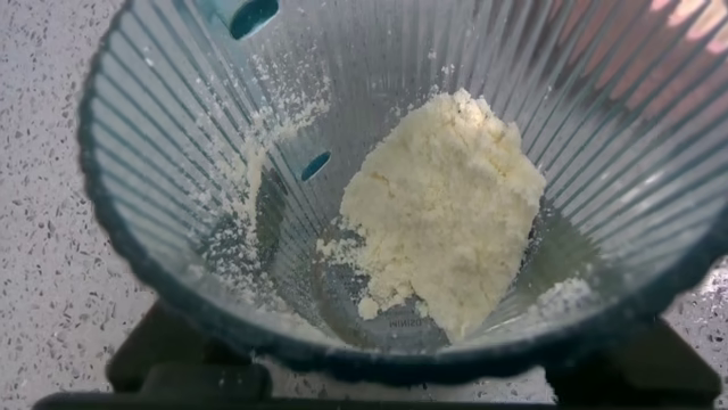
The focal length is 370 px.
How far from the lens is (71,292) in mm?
171

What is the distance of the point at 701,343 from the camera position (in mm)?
130

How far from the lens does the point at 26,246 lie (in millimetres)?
181

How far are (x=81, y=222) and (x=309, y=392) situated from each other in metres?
0.138

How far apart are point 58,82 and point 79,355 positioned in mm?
146

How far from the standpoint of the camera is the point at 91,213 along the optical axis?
0.590ft

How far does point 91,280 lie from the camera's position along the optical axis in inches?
6.73

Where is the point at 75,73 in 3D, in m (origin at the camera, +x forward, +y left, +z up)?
(0.201, 0.156, 0.072)

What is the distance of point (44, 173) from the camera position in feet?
0.620

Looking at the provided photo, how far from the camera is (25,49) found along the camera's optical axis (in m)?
0.211

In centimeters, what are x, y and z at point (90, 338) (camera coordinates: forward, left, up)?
(16.4, 12.1, -6.1)

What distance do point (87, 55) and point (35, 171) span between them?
69 mm

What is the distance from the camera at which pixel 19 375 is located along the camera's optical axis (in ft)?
0.543

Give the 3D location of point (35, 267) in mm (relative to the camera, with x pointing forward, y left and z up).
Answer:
(177, 157, -31)

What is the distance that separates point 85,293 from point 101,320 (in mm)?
16

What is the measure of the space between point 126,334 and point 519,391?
0.542 feet

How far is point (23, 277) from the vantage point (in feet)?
0.580

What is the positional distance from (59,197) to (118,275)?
0.056 m
